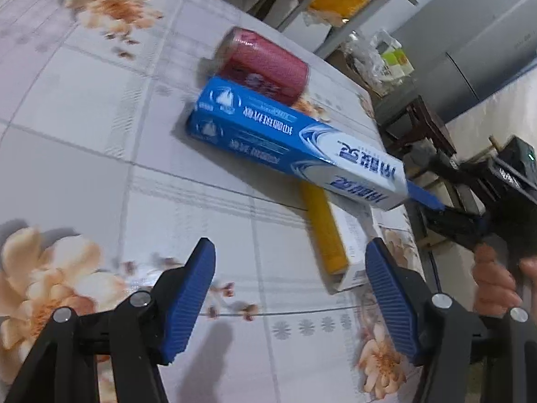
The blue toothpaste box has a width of 0.050 metres.
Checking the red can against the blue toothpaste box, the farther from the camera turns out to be the red can.
